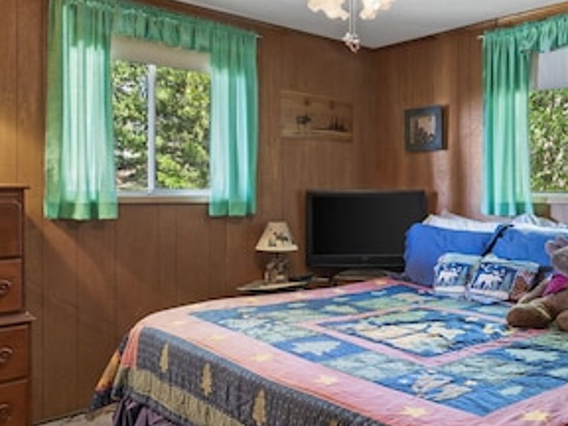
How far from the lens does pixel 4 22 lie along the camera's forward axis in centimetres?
342

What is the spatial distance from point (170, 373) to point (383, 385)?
3.36ft

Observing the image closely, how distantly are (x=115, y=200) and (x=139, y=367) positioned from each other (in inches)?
48.4

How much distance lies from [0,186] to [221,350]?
4.48 ft

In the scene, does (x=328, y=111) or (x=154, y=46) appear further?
(x=328, y=111)

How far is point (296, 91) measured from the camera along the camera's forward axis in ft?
14.5

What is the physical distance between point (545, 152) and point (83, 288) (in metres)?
2.98

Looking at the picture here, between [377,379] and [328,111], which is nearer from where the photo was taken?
[377,379]

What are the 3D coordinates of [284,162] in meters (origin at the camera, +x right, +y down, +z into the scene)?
(0.04, -0.38, 4.37)

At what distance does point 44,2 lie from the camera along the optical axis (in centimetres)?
351

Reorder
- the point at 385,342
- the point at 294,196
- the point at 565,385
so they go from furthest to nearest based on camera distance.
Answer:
the point at 294,196 > the point at 385,342 > the point at 565,385

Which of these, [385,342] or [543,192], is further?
[543,192]

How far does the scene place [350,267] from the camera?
428 cm

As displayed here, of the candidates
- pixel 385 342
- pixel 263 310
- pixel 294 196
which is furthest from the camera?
pixel 294 196

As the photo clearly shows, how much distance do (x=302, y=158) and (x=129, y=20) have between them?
1.51 meters

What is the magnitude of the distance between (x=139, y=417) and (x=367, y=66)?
3.25 metres

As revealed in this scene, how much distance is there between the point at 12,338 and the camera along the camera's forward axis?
300 cm

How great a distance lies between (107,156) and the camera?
360 centimetres

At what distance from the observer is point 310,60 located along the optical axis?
14.7 ft

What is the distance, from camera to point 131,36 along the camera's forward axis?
12.1 ft

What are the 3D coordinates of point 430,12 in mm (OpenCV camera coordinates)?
(1001, -1364, 3748)

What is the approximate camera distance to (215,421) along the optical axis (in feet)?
7.07

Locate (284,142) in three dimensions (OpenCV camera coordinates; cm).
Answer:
(3, -53, 437)
